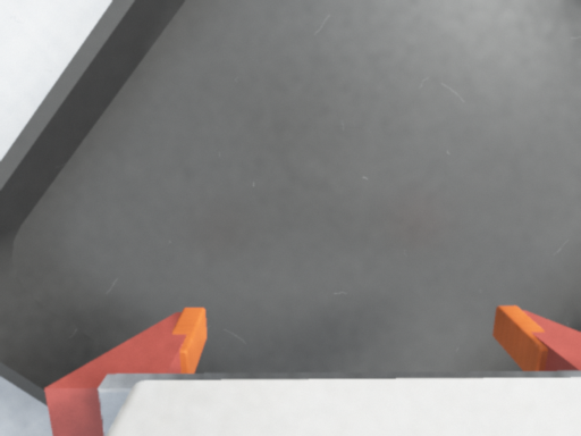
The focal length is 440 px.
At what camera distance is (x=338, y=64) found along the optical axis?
0.161 meters

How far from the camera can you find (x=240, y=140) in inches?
6.56

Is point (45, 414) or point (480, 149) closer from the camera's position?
point (480, 149)

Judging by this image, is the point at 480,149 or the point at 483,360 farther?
the point at 483,360

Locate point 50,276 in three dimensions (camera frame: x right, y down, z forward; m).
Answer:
(-0.098, 0.024, 0.178)

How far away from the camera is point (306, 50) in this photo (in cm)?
15.9

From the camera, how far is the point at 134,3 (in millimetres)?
122

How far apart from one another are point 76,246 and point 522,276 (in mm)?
184

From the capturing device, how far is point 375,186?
0.565 ft

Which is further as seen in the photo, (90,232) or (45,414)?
(45,414)

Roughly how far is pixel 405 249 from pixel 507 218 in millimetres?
43

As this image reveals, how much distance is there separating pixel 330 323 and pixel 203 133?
9.4 centimetres

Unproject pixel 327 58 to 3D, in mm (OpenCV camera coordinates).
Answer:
(14, -59, 160)

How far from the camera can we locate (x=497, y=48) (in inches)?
6.33

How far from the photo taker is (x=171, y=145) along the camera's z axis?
0.167 meters

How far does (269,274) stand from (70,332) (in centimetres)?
8.5

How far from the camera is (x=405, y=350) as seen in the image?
0.623ft
